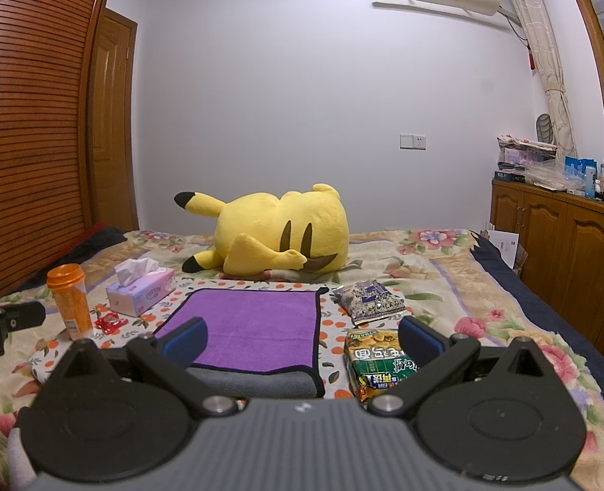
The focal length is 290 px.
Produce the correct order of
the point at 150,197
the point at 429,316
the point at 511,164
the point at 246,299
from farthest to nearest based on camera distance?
1. the point at 150,197
2. the point at 511,164
3. the point at 246,299
4. the point at 429,316

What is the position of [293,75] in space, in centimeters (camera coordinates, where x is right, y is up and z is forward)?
(-5.6, 108.6, 161.9)

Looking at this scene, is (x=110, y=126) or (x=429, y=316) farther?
(x=110, y=126)

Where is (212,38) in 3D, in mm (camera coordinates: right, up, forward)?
(-630, 1452, 1574)

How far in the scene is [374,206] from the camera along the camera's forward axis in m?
1.792

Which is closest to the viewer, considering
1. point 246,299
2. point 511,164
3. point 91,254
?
point 246,299

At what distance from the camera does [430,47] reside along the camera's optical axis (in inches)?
56.93

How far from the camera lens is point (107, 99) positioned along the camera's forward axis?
1.468 meters

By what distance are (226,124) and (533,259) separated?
2018 millimetres

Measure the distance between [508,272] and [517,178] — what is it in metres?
1.012

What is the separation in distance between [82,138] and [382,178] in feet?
5.364

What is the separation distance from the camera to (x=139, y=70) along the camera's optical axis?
1674 millimetres

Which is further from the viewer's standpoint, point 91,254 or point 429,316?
point 91,254

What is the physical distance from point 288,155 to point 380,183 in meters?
0.603

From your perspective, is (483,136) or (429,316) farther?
(483,136)

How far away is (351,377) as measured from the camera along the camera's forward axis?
14.00 inches

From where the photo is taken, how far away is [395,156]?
168.8 cm

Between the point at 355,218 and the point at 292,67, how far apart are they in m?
1.069

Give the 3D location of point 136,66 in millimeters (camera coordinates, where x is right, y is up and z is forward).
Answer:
(-1294, 1401, 1667)

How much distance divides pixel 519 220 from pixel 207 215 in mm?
1609

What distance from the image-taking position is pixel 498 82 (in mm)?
1418

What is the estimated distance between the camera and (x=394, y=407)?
2.09 inches

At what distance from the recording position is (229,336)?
1.543 feet
